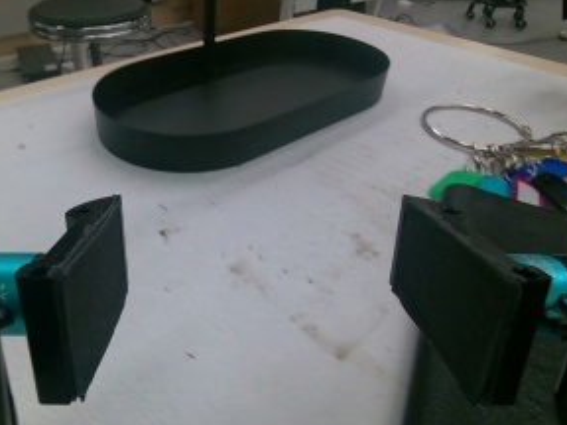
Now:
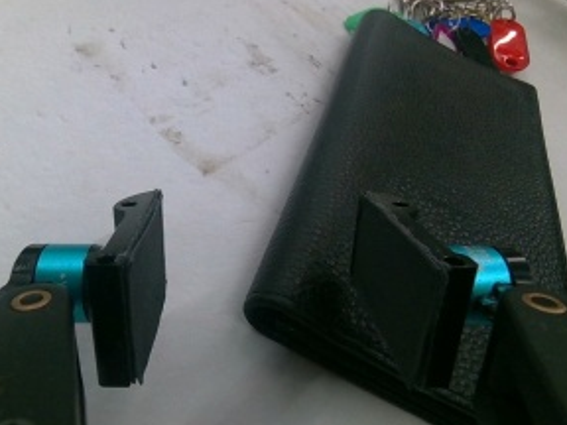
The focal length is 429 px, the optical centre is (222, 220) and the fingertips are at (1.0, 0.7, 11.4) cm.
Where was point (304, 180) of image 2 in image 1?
[420, 349]
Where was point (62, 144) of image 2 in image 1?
[236, 350]
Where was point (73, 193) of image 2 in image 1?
[250, 390]
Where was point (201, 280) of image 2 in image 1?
out of view
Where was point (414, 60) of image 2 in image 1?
[497, 224]
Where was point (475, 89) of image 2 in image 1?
[563, 241]
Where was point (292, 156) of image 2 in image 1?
[407, 331]
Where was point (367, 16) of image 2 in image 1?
[446, 191]
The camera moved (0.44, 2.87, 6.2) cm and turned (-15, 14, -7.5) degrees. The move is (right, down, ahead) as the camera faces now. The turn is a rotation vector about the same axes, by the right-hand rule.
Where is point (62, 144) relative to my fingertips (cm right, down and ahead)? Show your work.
In image 1: (236, 350)
Lens distortion: small
With the camera's turn undone = (236, 350) rotated by (15, -14, 7.5) degrees = (121, 229)
Shift in y = 229 − 144 = 85 px
Pixels from centre = 229 − 220 = 9 px
Depth = (focal length × move down − pixels from centre × move ahead) / shift = (429 × 2.87 − 9 × 6.2) / 85 = (1231.23 − 55.8) / 85 = 1175.43 / 85 = 13.8 cm
Right of the camera = (x − centre x) × depth / focal length = (62 − 222) × 13.8 / 429 = -5.1 cm
Down from the camera = (y − centre y) × depth / focal length = (144 − 220) × 13.8 / 429 = -2.4 cm
Offset = (right, down, depth) − fingertips = (-5.1, -2.4, 13.8) − (1.0, 0.7, 11.4) = (-6.1, -3.1, 2.4) cm
Is that point where the fingertips would close? no
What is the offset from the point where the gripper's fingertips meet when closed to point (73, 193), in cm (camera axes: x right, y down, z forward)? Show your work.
In image 1: (250, 390)
Lens distortion: small
With the camera's turn undone = (250, 390) rotated by (15, -14, 7.5) degrees = (131, 267)
Shift in y = 267 − 193 = 74 px
Pixels from centre = 267 − 220 = 47 px
Depth = (focal length × move down − pixels from centre × move ahead) / shift = (429 × 2.87 − 47 × 6.2) / 74 = (1231.23 − 291.4) / 74 = 939.83 / 74 = 12.7 cm
Right of the camera = (x − centre x) × depth / focal length = (73 − 222) × 12.7 / 429 = -4.4 cm
Down from the camera = (y − centre y) × depth / focal length = (193 − 220) × 12.7 / 429 = -0.8 cm
Offset = (right, down, depth) − fingertips = (-4.4, -0.8, 12.7) − (1.0, 0.7, 11.4) = (-5.4, -1.5, 1.3) cm
Is that point where the fingertips would close? no
